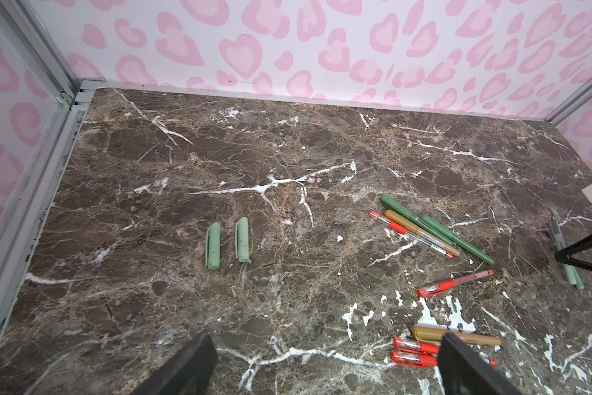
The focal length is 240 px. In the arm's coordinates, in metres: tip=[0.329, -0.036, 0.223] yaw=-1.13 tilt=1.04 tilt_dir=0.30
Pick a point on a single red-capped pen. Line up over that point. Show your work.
Single red-capped pen: at (453, 283)
Spot straight below the gripper: (282, 358)
Error right in the picture: about 0.250 m
Error up in the picture: about 0.092 m
Picture right, in the arm's axes = (cos(yaw), sin(yaw)) = (cos(-1.13), sin(-1.13)) = (0.427, -0.904)
Picture up, in the arm's axes = (-sin(yaw), cos(yaw)) = (0.904, 0.427)
Move = error right * picture right + error up * picture up = 0.250 * (0.427, -0.904) + 0.092 * (0.904, 0.427) = (0.190, -0.187) m
Goal = tip + move = (0.329, -0.036) + (0.190, -0.187) = (0.519, -0.223) m
Length of the move = sqrt(0.190^2 + (-0.187)^2) = 0.267 m
Lined up before moving (within 0.02 m)? 0.267 >= 0.02, so no
